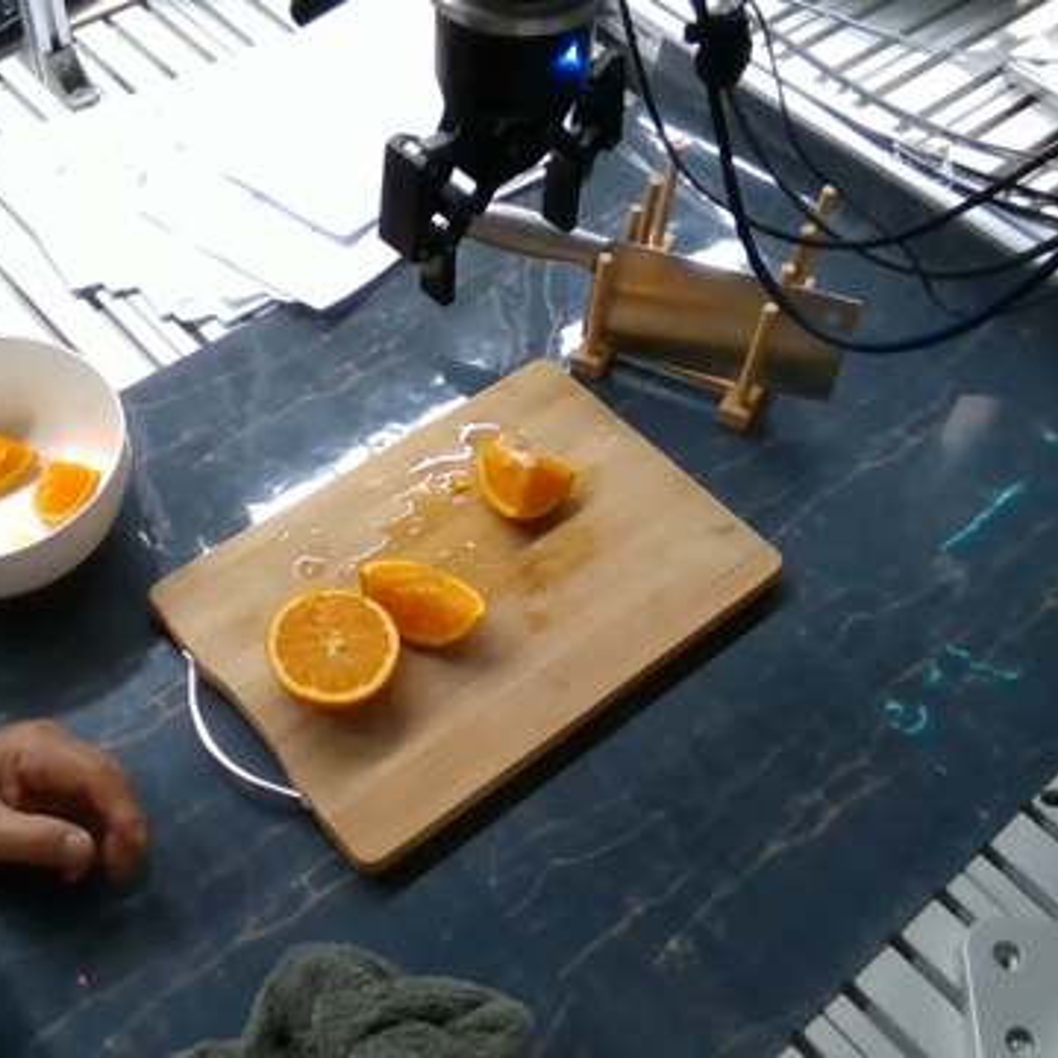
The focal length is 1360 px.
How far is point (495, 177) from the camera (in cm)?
67.5
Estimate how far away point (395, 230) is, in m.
0.681
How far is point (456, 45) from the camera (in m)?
0.624
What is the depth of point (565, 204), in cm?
75.3
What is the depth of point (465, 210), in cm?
67.7
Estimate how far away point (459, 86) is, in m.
0.638
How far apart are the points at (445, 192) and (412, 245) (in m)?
0.035
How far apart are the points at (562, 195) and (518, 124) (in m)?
0.086
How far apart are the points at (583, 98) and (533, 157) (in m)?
0.054
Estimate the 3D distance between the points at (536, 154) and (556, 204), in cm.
6.5
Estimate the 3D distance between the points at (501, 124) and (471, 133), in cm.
1.9
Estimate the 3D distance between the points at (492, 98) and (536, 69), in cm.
2.5
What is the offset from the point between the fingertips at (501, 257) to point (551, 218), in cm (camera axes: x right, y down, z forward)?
2.9, -2.5, 1.9
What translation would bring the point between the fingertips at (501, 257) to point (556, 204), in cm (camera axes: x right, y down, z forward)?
3.1, -3.1, 0.8
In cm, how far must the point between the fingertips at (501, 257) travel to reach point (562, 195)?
4.8
